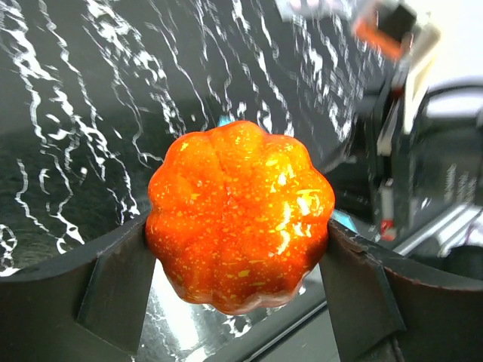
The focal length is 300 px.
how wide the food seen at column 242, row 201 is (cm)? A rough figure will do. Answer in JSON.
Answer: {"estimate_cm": 7}
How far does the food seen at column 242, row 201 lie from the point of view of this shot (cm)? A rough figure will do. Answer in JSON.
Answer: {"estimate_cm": 10}
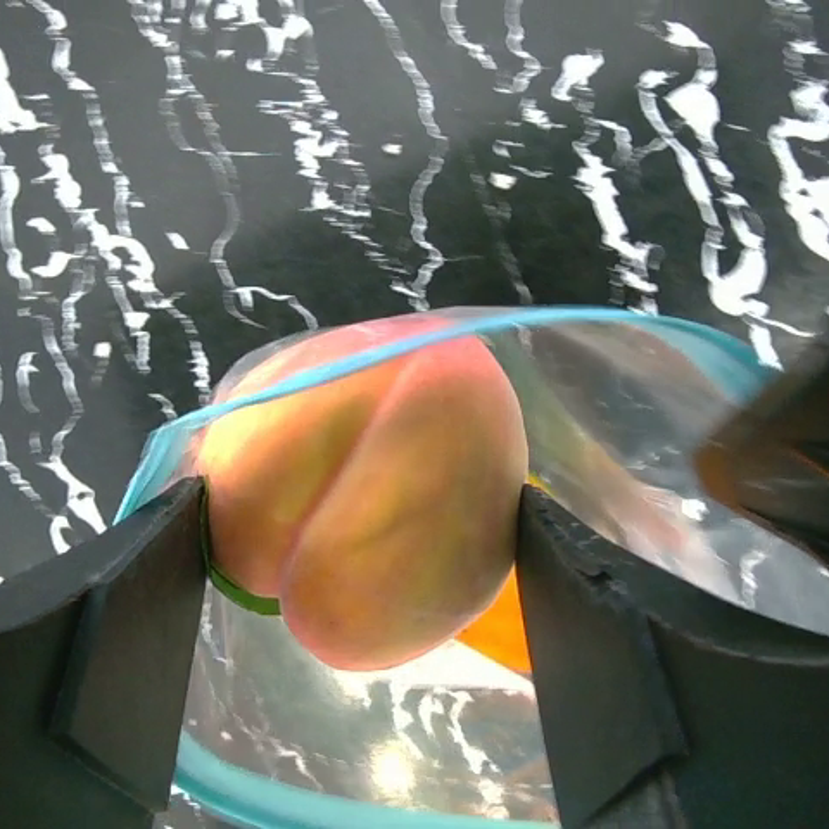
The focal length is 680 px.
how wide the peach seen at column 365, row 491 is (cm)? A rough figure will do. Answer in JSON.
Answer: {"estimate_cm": 6}
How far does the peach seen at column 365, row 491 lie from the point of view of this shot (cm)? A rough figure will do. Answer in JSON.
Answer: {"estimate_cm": 12}
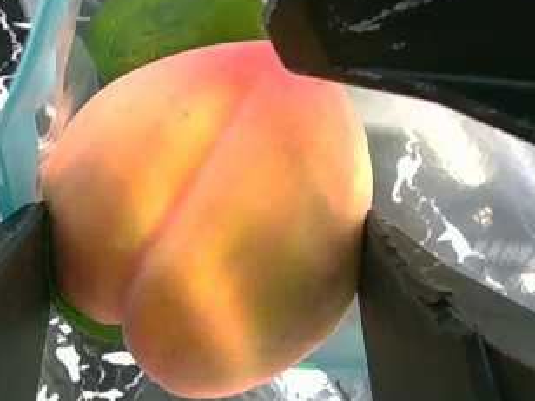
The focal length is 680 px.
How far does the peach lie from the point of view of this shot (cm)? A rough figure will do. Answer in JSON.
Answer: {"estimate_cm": 12}
